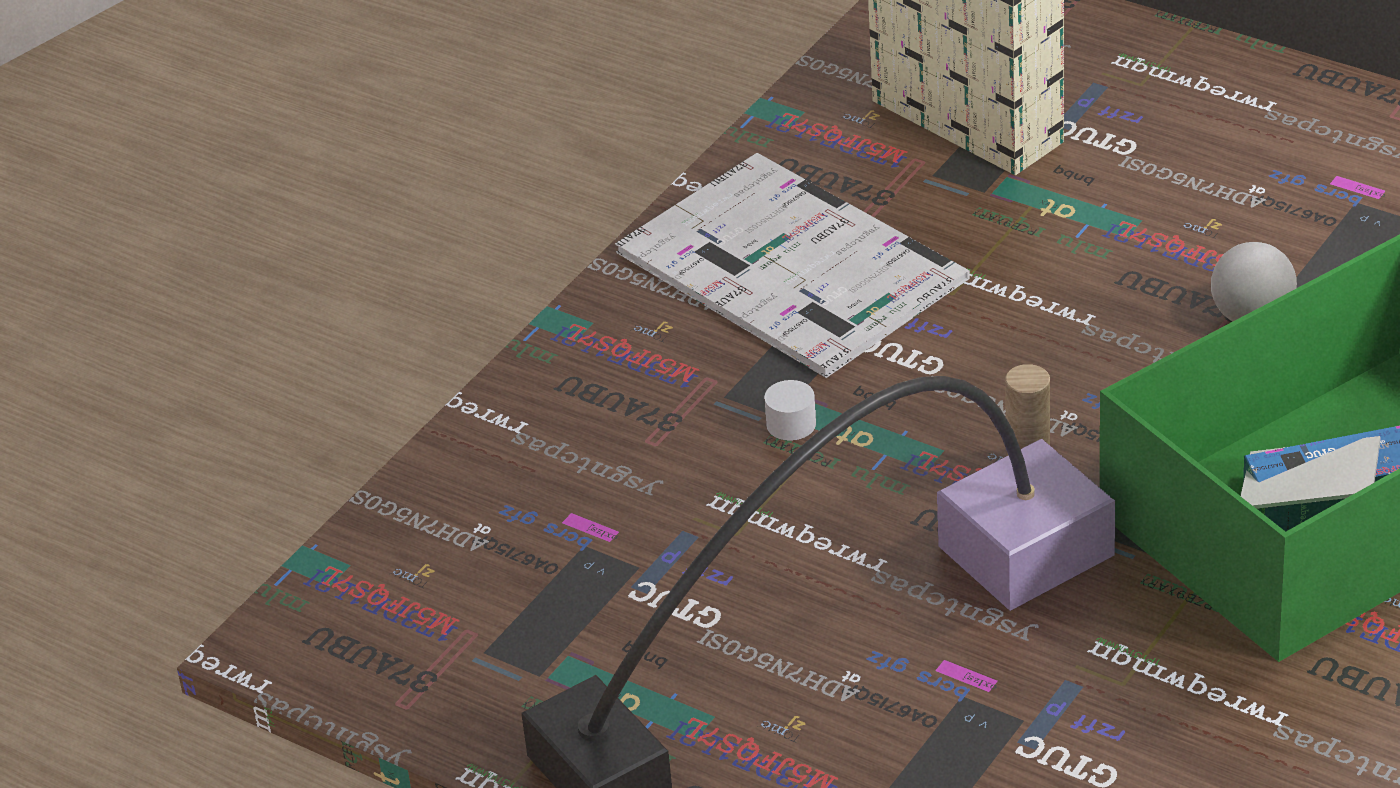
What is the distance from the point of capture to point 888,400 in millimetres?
2382

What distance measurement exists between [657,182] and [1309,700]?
2121mm

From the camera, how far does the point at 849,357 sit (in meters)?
2.839

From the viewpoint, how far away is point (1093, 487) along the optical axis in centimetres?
262.0

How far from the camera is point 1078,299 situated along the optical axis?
287.8 centimetres

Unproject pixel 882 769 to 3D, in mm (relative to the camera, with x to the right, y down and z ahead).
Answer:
(127, 261, 2500)

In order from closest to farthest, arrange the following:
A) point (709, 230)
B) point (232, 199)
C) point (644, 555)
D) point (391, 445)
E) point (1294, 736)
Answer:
point (1294, 736) < point (644, 555) < point (709, 230) < point (391, 445) < point (232, 199)

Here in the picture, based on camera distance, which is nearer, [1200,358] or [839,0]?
[1200,358]

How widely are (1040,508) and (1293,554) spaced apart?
20.2cm

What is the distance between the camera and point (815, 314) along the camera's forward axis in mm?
2870

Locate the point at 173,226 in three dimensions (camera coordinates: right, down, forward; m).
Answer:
(-0.662, -0.211, 4.529)

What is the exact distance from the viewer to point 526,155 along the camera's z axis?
459.4 cm

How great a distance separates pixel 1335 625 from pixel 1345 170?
21.51 inches

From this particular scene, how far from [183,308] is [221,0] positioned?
0.670 m

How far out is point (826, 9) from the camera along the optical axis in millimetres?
4799

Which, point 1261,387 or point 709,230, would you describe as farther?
point 709,230

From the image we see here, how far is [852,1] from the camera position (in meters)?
4.809
